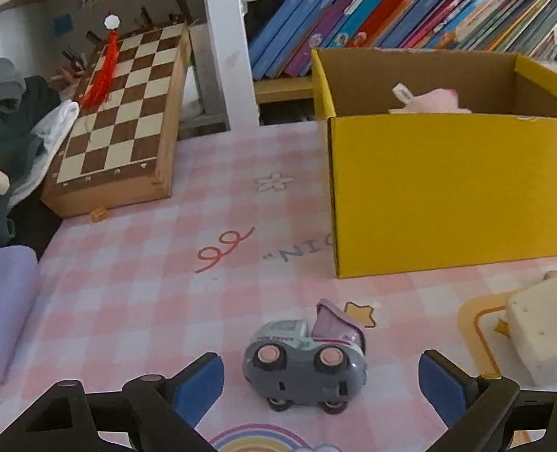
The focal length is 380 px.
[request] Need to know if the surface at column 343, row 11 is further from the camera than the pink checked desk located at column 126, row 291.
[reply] yes
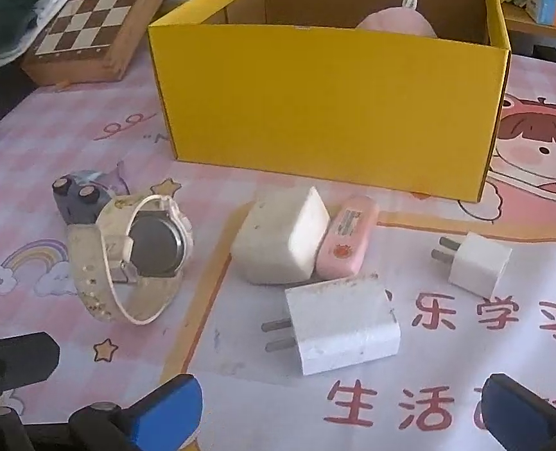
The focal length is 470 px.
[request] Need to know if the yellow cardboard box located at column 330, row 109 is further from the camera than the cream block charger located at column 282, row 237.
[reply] yes
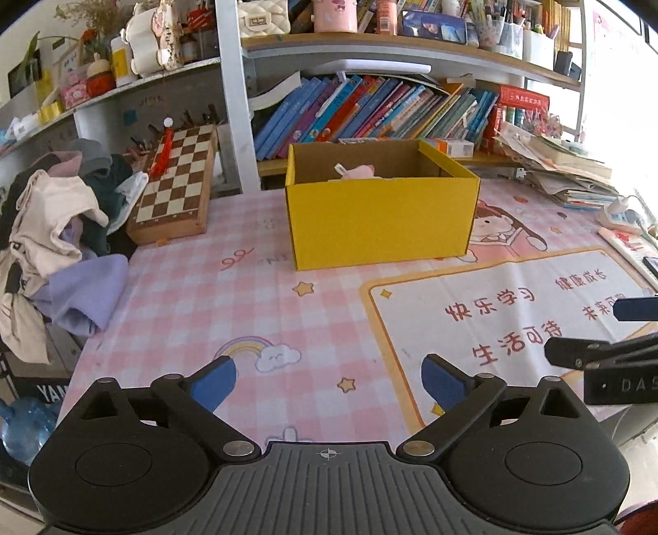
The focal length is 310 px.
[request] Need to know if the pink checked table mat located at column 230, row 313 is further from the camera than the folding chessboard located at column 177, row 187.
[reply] no
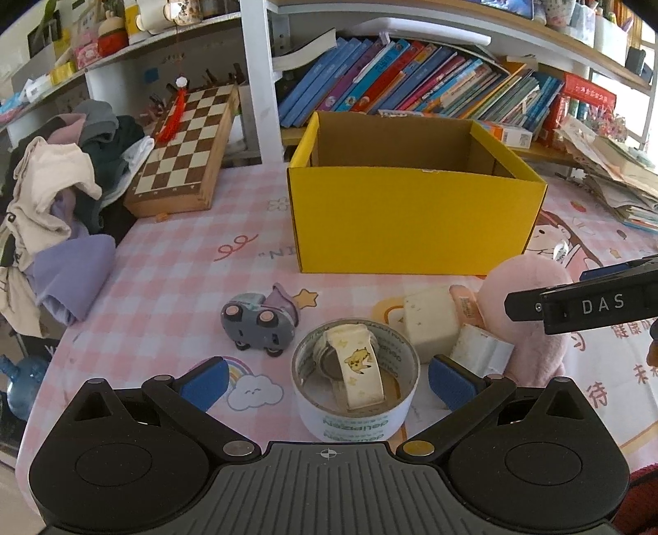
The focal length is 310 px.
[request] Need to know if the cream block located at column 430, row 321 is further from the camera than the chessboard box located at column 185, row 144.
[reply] no
